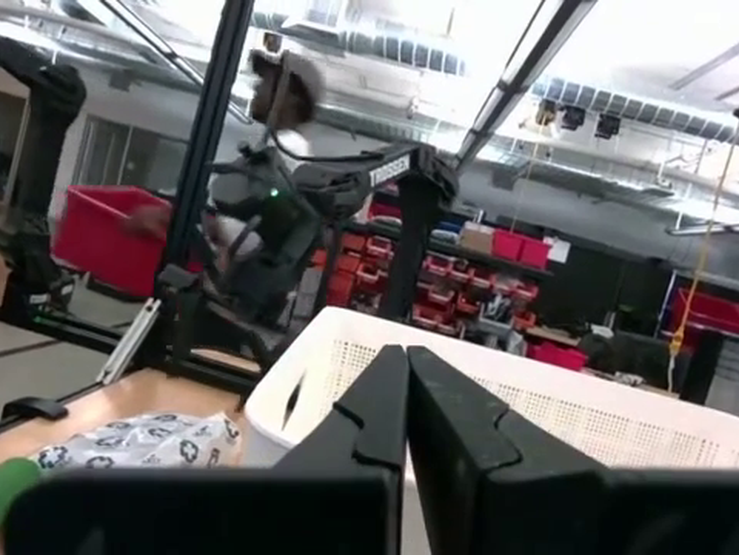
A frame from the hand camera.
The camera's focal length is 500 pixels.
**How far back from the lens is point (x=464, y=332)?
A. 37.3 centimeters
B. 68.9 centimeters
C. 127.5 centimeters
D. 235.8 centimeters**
D

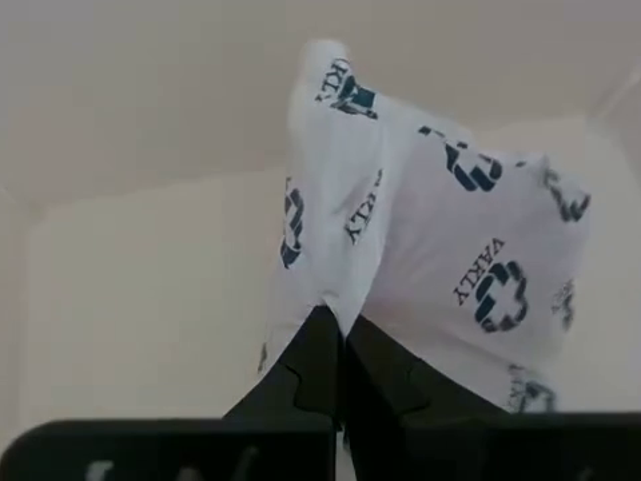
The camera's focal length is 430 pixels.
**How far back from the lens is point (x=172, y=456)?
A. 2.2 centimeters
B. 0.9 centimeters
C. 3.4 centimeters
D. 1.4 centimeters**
C

